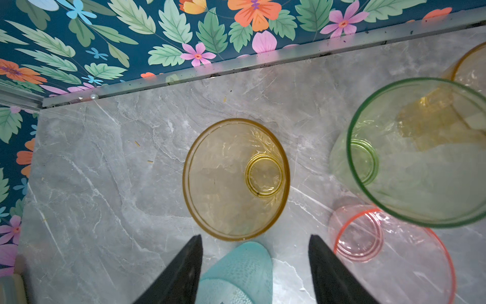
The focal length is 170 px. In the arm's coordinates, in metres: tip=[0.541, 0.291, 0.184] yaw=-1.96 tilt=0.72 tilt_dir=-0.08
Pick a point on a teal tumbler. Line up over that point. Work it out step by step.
Teal tumbler: pixel (237, 281)
Going straight down, the gripper lands at: (260, 233)
Gap right in the image ~ -0.027 m
Gap up in the image ~ -0.044 m
Image right, in the arm's axes = (cos(yaw), sin(yaw)) = (cos(-1.96), sin(-1.96)) = (-0.379, -0.925)
Image up, in the arm's axes = (-sin(yaw), cos(yaw)) = (0.925, -0.379)
Move = gap right * image right + gap up * image up = -0.027 * (-0.379, -0.925) + (-0.044) * (0.925, -0.379) = (-0.030, 0.042) m
Goal = tip + move = (0.541, 0.291) + (-0.030, 0.042) = (0.511, 0.333) m
Length of the move = sqrt((-0.030)**2 + 0.042**2) = 0.052 m
Lined up already (within 0.02 m)? 0.052 >= 0.02, so no
